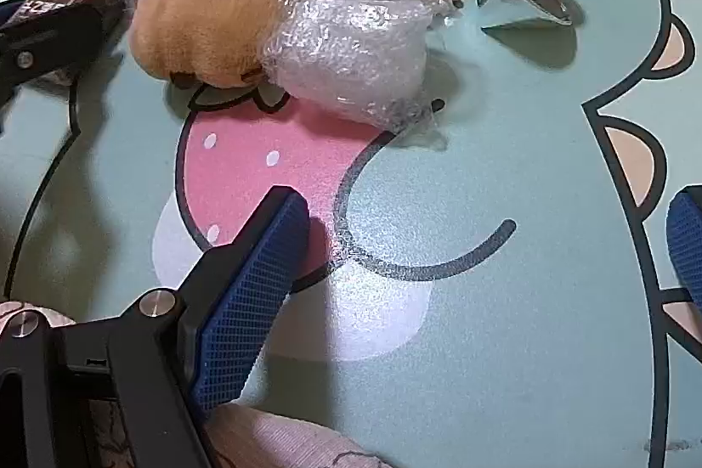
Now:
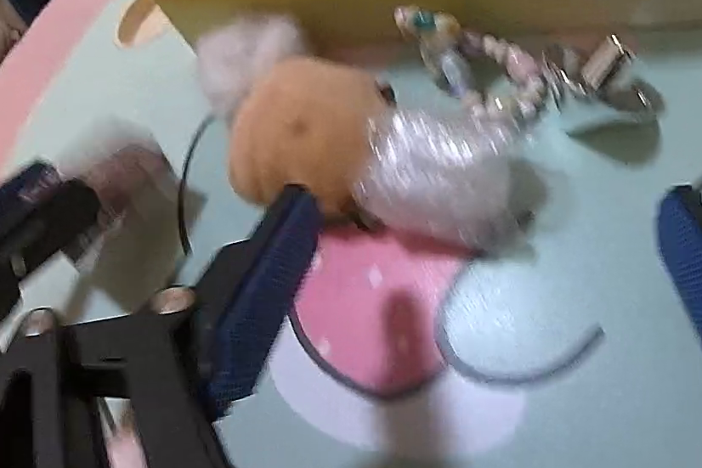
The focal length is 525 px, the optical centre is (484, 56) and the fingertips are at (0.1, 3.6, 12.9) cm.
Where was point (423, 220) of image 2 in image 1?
[333, 92]
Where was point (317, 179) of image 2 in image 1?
[223, 42]
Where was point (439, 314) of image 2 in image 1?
[341, 197]
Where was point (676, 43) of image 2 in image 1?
out of view
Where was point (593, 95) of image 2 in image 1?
out of view
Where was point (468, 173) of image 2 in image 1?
[386, 45]
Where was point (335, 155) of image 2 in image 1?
[246, 19]
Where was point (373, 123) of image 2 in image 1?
out of view
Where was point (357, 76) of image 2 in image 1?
out of view
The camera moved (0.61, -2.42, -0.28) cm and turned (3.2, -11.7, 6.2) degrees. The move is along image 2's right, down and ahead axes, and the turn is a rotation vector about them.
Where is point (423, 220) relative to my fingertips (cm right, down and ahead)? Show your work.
In image 1: (333, 92)
Lens distortion: small
Corrected for the turn = (333, 92) rotated by (-3.2, 11.7, -6.2) degrees = (449, 130)
Parallax in y = 130 - 220 = -90 px
Pixels from centre = 130 - 56 = 74 px
Depth = (focal length · move down - pixels from centre · move ahead) / parallax = (525 · (-2.42) - 74 · (-0.28)) / (-90) = (-1270.5 - (-20.72)) / (-90) = -1249.78 / (-90) = 13.9 cm
Right of the camera ≈ -1.7 cm
Down from the camera ≈ 4.5 cm
From the fingertips = (right, down, depth) - fingertips = (-1.7, 4.5, 13.9) - (0.1, 3.6, 12.9) = (-1.8, 0.9, 1.0) cm
Is that point where the fingertips would close? maybe
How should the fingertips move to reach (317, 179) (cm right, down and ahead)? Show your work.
In image 1: (223, 42)
Lens distortion: large, but it mostly cancels out here
Corrected for the turn = (223, 42) rotated by (-3.2, 11.7, -6.2) degrees = (347, 92)
Parallax in y = 92 - 179 = -87 px
Pixels from centre = 92 - 56 = 36 px
Depth = (focal length · move down - pixels from centre · move ahead) / parallax = (525 · (-2.42) - 36 · (-0.28)) / (-87) = (-1270.5 - (-10.08)) / (-87) = -1260.42 / (-87) = 14.5 cm
Right of the camera ≈ -4.9 cm
Down from the camera ≈ 3.6 cm
From the fingertips = (right, down, depth) - fingertips = (-4.9, 3.6, 14.5) - (0.1, 3.6, 12.9) = (-5.0, 0.0, 1.6) cm
Is that point where the fingertips would close? no
